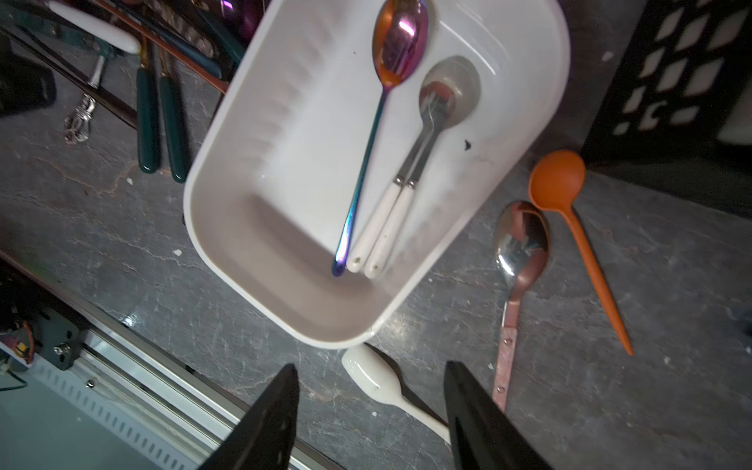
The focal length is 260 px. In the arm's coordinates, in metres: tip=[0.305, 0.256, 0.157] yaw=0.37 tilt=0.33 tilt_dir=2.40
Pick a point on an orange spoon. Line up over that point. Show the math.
Orange spoon: at (570, 212)
Where the gripper would land: (393, 288)
Offset right in the picture ~ 0.135 m
Offset up in the picture ~ 0.046 m
Picture right, in the arm's axes = (cos(yaw), sin(yaw)) = (cos(0.37), sin(0.37)) = (0.932, 0.362)
Picture up, in the arm's axes = (-sin(yaw), cos(yaw)) = (-0.362, 0.932)
Move = offset right * picture right + offset up * picture up = 0.135 * (0.932, 0.362) + 0.046 * (-0.362, 0.932) = (0.109, 0.092) m
Target = tip + move = (0.305, 0.256) + (0.109, 0.092) = (0.414, 0.348) m
Length of the move = sqrt(0.109**2 + 0.092**2) = 0.143 m
Lined up to begin with (within 0.02 m)? 0.143 >= 0.02, so no
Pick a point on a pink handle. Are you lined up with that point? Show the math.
Pink handle: at (506, 359)
Where the gripper would land: (393, 288)
Offset right in the picture ~ 0.096 m
Offset up in the picture ~ -0.075 m
Picture right, in the arm's axes = (cos(yaw), sin(yaw)) = (cos(0.37), sin(0.37)) = (0.932, 0.362)
Picture up, in the arm's axes = (-sin(yaw), cos(yaw)) = (-0.362, 0.932)
Move = offset right * picture right + offset up * picture up = 0.096 * (0.932, 0.362) + (-0.075) * (-0.362, 0.932) = (0.117, -0.035) m
Target = tip + move = (0.305, 0.256) + (0.117, -0.035) = (0.422, 0.221) m
Length of the move = sqrt(0.117**2 + (-0.035)**2) = 0.122 m
Lined up (within 0.02 m)? 0.122 >= 0.02, so no
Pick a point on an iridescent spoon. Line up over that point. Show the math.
Iridescent spoon: at (401, 44)
Where the gripper would land: (393, 288)
Offset right in the picture ~ 0.001 m
Offset up in the picture ~ 0.157 m
Picture right, in the arm's axes = (cos(yaw), sin(yaw)) = (cos(0.37), sin(0.37)) = (0.932, 0.362)
Picture up, in the arm's axes = (-sin(yaw), cos(yaw)) = (-0.362, 0.932)
Move = offset right * picture right + offset up * picture up = 0.001 * (0.932, 0.362) + 0.157 * (-0.362, 0.932) = (-0.056, 0.147) m
Target = tip + move = (0.305, 0.256) + (-0.056, 0.147) = (0.249, 0.403) m
Length of the move = sqrt((-0.056)**2 + 0.147**2) = 0.157 m
Lined up to begin with (within 0.02 m)? 0.157 >= 0.02, so no
